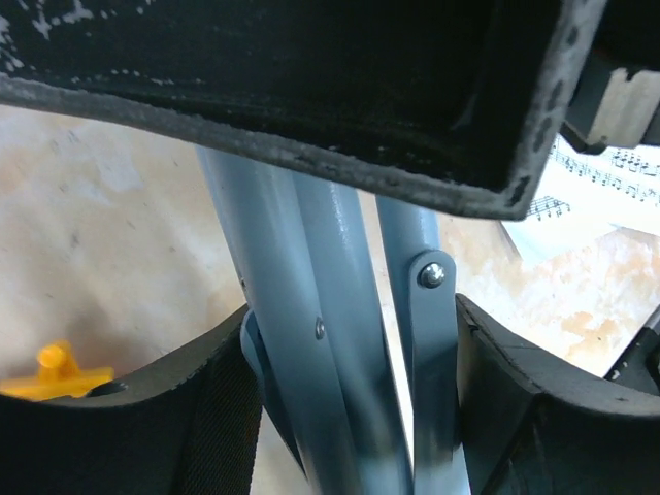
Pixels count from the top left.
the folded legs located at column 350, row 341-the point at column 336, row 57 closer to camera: point at column 336, row 57
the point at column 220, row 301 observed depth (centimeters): 18.8
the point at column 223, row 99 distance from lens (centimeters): 5.6
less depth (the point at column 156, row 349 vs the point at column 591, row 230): point at column 156, row 349
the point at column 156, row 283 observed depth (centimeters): 17.9
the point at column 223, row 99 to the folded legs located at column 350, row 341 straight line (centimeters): 6.1
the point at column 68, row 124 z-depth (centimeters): 17.2
